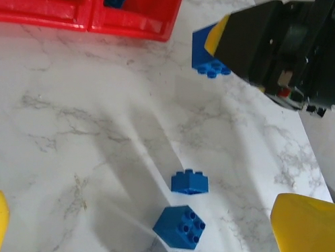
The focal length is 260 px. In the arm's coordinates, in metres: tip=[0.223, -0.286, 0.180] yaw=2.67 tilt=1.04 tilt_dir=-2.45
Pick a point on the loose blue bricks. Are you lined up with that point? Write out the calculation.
Loose blue bricks: at (178, 226)
Spot straight below the gripper: (29, 220)
Error right in the image ≈ 0.132 m
Error up in the image ≈ -0.002 m
Image right, in the arm's axes = (cos(yaw), sin(yaw)) = (cos(2.67), sin(2.67)) = (-0.891, 0.454)
Image up, in the arm's axes = (-sin(yaw), cos(yaw)) = (-0.454, -0.891)
Move = error right × image right + error up × image up = 0.132 × (-0.891, 0.454) + (-0.002) × (-0.454, -0.891) = (-0.117, 0.062) m
Target = tip + move = (0.223, -0.286) + (-0.117, 0.062) = (0.106, -0.224) m
Length of the move = √((-0.117)² + 0.062²) = 0.132 m
Lined up (within 0.02 m)? 0.132 ≥ 0.02, so no
